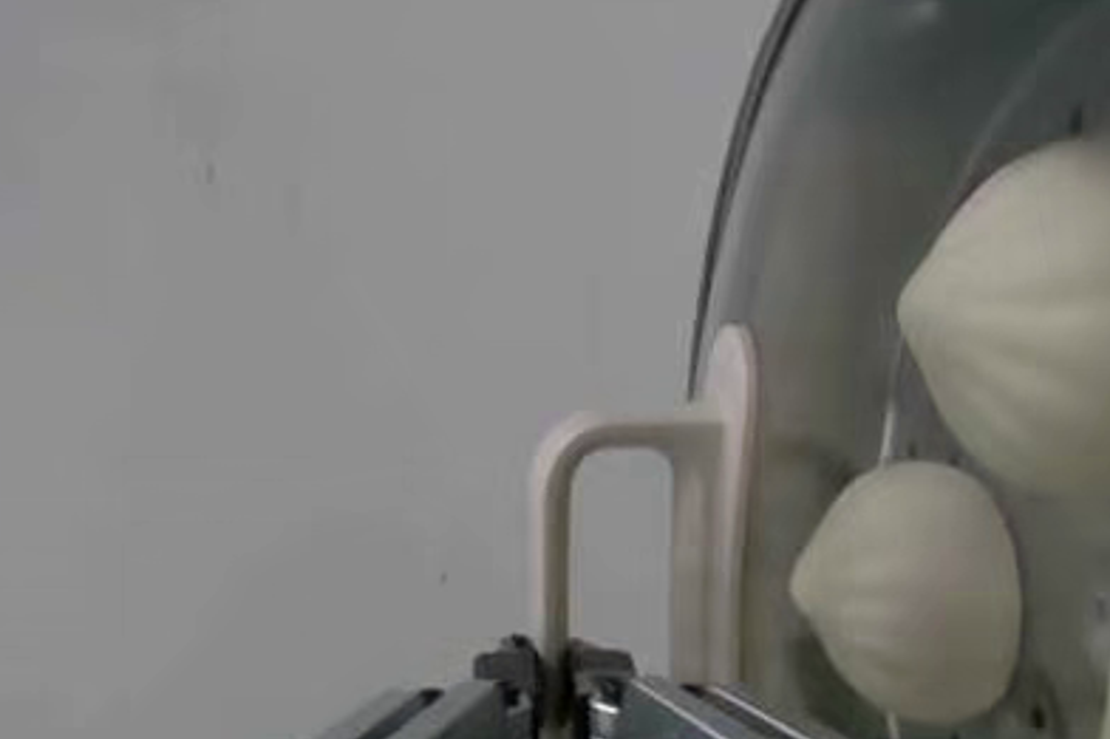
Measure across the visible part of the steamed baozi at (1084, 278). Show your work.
Actual span ~ 7.0 cm
Endpoints: (1084, 140), (1084, 491)
Span in the image = 491 - 140 = 351 px
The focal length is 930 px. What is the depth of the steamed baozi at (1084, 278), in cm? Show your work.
Depth = focal length * actual span / span in the image = 930 * 7.0 / 351 = 18.5 cm
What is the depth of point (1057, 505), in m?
0.24
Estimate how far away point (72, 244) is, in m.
0.53
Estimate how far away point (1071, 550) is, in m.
0.23
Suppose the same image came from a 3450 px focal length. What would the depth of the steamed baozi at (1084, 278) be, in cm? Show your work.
Depth = focal length * actual span / span in the image = 3450 * 7.0 / 351 = 68.8 cm
